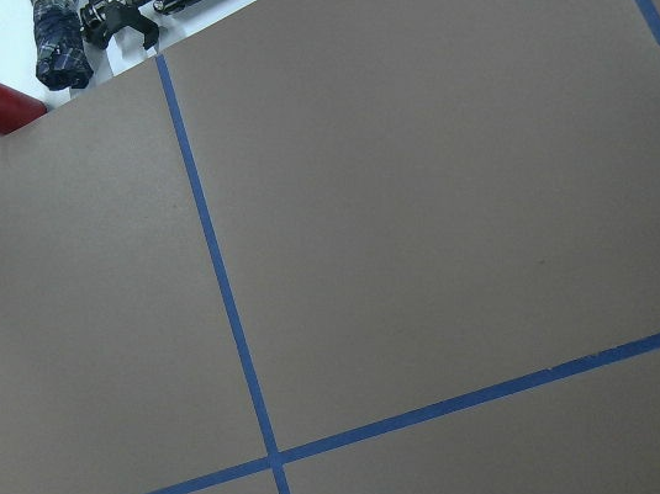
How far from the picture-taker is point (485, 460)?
0.431 meters

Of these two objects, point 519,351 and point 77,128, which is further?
point 77,128

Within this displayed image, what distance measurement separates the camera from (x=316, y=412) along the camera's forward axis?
477 millimetres

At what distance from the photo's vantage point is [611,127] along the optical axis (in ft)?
1.404

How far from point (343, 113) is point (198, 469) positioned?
1.103 ft

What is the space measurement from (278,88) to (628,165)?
298 millimetres

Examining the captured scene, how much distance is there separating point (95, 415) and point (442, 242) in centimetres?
36.0

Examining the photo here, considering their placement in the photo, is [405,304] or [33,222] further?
[33,222]

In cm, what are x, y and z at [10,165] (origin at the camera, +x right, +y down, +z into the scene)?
(-33.8, -8.6, 60.9)

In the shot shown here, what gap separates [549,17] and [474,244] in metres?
0.190

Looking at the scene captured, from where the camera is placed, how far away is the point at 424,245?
463 millimetres

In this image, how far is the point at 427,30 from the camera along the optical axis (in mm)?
482

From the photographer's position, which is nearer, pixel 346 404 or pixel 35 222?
pixel 346 404

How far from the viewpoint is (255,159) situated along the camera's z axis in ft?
1.707

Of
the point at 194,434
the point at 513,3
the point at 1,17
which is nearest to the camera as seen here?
the point at 513,3

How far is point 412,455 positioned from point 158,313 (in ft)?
0.850

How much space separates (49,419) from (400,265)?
1.223ft

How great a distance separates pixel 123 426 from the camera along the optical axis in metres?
0.532

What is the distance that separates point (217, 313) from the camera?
515 millimetres

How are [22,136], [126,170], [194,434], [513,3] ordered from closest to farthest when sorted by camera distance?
[513,3] → [194,434] → [126,170] → [22,136]

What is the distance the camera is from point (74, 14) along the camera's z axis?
69.4cm

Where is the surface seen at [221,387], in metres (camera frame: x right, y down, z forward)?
(-0.095, 0.123, 0.506)

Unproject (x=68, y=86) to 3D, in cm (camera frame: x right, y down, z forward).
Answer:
(-32.0, -19.6, 70.3)
